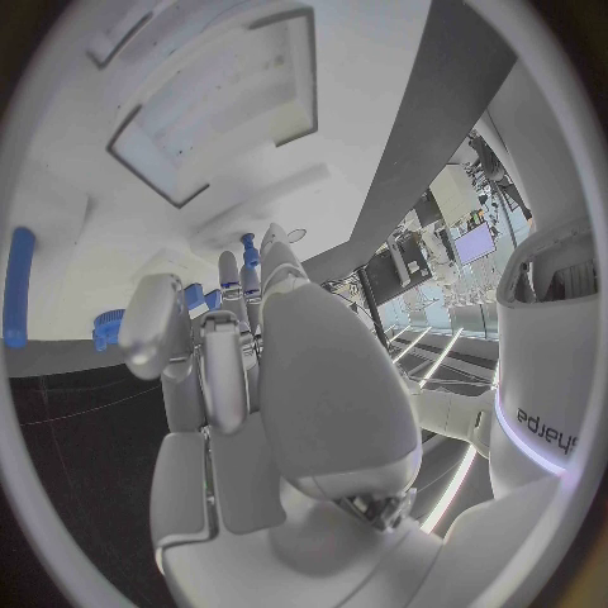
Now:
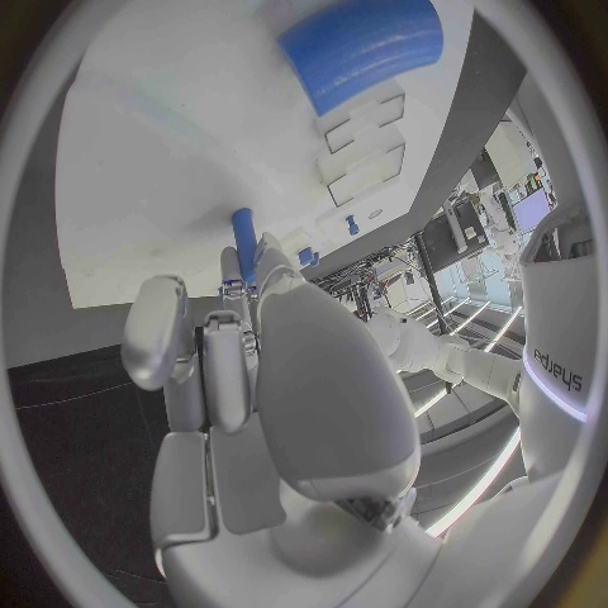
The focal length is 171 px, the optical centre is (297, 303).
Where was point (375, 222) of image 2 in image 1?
[305, 247]
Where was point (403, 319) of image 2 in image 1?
hidden
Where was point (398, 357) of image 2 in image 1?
hidden
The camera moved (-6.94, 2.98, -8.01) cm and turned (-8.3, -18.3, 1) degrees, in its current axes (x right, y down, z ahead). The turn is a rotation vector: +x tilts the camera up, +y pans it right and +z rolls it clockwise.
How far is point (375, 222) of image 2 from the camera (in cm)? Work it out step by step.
Match in image 1: (305, 247)
Lens distortion: too large to triangulate
Depth ≈ 27.3 cm
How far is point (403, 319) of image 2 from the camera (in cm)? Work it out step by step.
Match in image 1: hidden, so can't triangulate
Depth ≈ 36.2 cm
